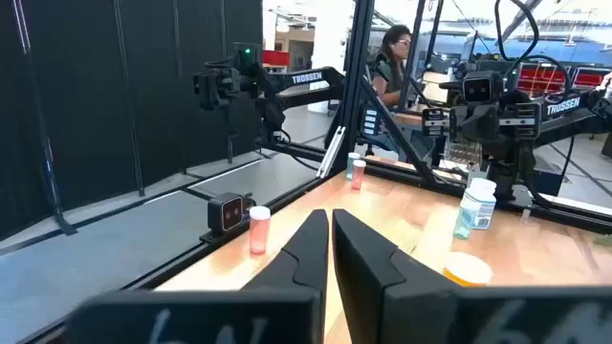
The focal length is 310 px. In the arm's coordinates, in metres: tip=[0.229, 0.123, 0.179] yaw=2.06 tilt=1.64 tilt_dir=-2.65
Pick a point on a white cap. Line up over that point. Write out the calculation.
White cap: at (258, 211)
Spot straight below the gripper: below the picture
Gap right in the picture ≈ -0.061 m
Gap up in the picture ≈ 0.275 m
Picture right, in the arm's axes = (cos(yaw), sin(yaw)) = (cos(2.06), sin(2.06)) = (-0.470, 0.883)
Picture up, in the arm's axes = (-sin(yaw), cos(yaw)) = (-0.883, -0.470)
Move = gap right · picture right + gap up · picture up = -0.061 · (-0.470, 0.883) + 0.275 · (-0.883, -0.470) = (-0.214, -0.183) m
New position = tip + move = (0.229, 0.123) + (-0.214, -0.183) = (0.015, -0.060) m
Distance to move = √((-0.214)² + (-0.183)²) = 0.282 m
Already lined up (within 0.02 m)? 0.282 ≥ 0.02, so no
